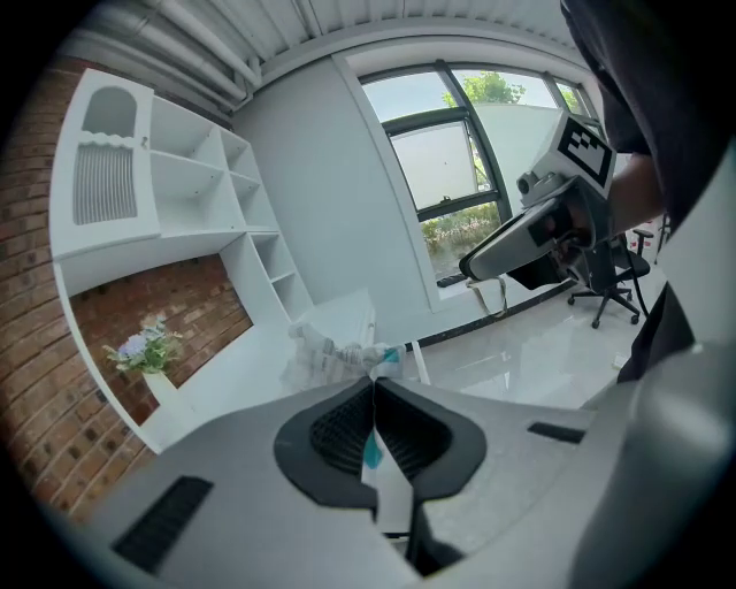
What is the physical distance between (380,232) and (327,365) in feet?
3.946

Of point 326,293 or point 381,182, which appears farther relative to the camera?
point 326,293

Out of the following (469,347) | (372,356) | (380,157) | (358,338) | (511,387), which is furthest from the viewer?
(469,347)

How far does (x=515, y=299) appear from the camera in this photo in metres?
1.280

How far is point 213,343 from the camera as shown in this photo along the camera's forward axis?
633 millimetres

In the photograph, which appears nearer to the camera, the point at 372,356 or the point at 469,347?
the point at 372,356

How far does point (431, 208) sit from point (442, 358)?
4.218 ft

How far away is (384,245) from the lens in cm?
124.2

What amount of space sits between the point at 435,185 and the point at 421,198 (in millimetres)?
181

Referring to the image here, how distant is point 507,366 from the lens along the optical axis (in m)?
0.971

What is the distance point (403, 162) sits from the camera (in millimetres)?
1332

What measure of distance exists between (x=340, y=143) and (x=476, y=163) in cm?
128.4

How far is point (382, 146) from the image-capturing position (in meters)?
1.044

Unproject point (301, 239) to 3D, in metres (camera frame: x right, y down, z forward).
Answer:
(-0.510, -0.393, 1.230)

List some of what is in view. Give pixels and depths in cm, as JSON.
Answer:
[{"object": "wad", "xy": [328, 356], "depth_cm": 12.2}]

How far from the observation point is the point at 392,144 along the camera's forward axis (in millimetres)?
1281

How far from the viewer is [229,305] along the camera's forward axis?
2.588 ft

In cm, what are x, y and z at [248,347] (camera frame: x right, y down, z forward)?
(-60.2, 27.9, 74.5)
